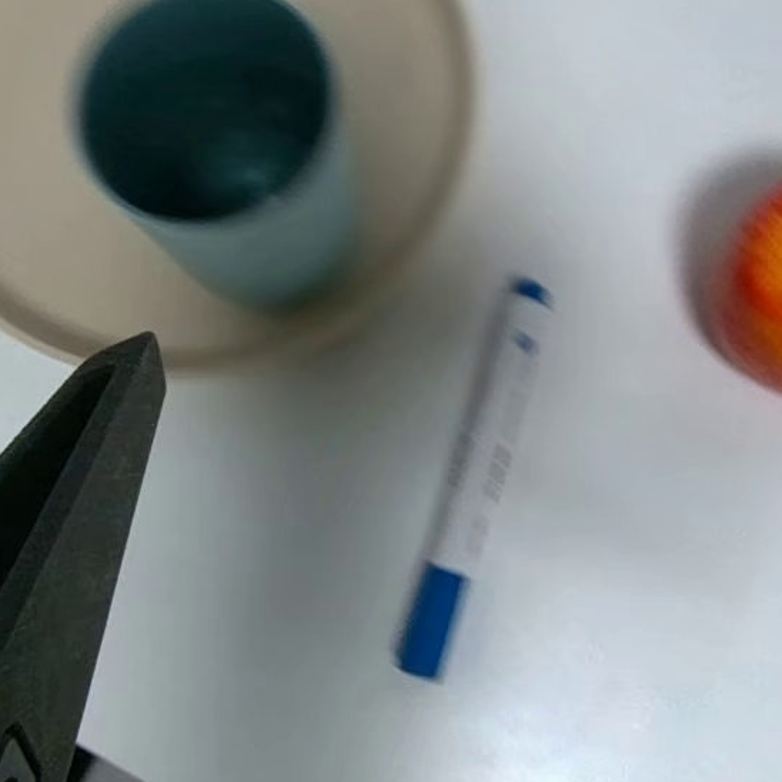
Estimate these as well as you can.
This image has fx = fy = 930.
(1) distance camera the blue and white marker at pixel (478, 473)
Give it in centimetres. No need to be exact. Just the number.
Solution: 33
